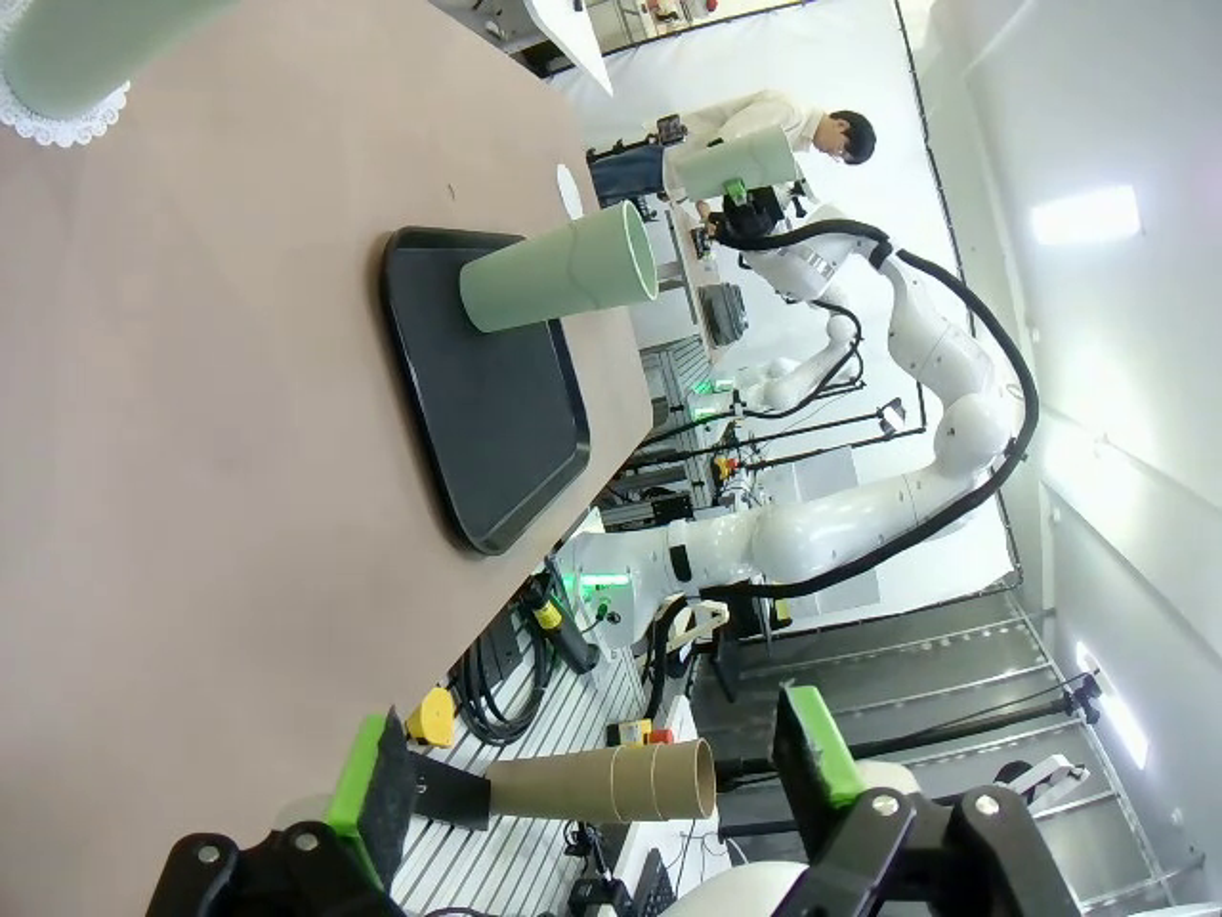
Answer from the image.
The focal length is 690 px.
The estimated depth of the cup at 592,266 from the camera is 0.520 m.
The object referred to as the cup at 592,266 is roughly 0.161 m long.
